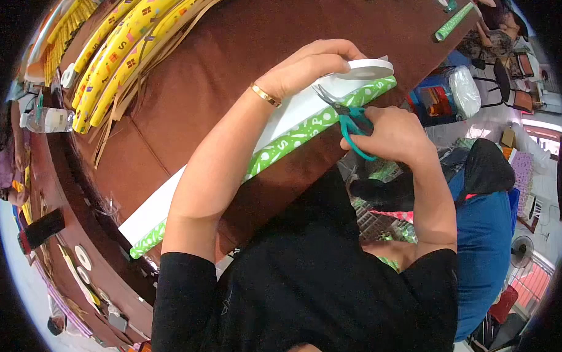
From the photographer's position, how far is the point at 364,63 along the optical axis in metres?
0.173

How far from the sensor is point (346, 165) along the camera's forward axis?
1112mm

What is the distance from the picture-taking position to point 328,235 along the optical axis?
0.388 metres

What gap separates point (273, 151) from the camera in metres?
0.291

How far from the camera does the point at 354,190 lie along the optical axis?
3.696ft

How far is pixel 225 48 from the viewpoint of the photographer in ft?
0.921

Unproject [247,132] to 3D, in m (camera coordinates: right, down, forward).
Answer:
(-0.040, -0.052, 0.217)

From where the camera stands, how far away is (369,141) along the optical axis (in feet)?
0.778

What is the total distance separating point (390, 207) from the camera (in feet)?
3.765

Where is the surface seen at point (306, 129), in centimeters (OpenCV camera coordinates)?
(3.9, -7.3, 28.7)

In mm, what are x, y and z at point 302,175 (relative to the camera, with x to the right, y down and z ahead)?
(37, -1, 331)

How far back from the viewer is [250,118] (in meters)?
0.209
